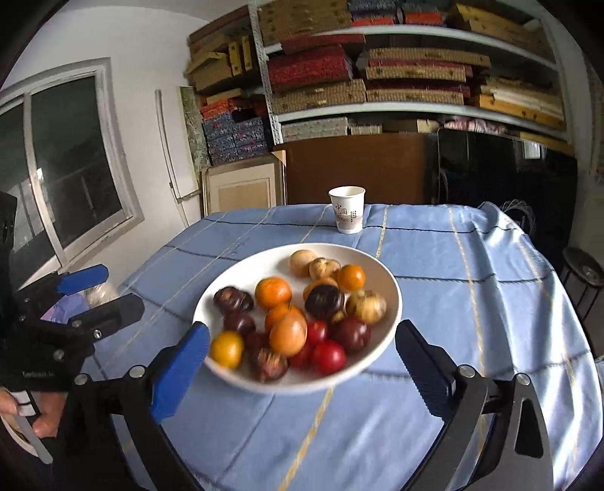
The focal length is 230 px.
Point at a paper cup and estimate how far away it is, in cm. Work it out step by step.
Position in the image: (347, 200)
Edge pixels: (333, 209), (363, 209)
Apparent size = 363 - 333 = 30 px
True size ≈ 6.0 cm
Depth = focal length * true size / apparent size = 230 * 6.0 / 30 = 46.0 cm
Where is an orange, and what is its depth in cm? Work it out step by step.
Position in the image: (273, 290)
Edge pixels: (256, 298), (289, 285)
Apparent size = sqrt((289 - 256)^2 + (298 - 285)^2) = 35 px
True size ≈ 4.5 cm
Depth = focal length * true size / apparent size = 230 * 4.5 / 35 = 29.6 cm
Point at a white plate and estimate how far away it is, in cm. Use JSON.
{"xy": [248, 271], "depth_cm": 36.3}
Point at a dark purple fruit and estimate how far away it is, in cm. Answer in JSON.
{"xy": [353, 333], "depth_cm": 21.0}
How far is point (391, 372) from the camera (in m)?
0.204
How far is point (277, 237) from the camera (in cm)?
50.9
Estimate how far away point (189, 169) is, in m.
1.438
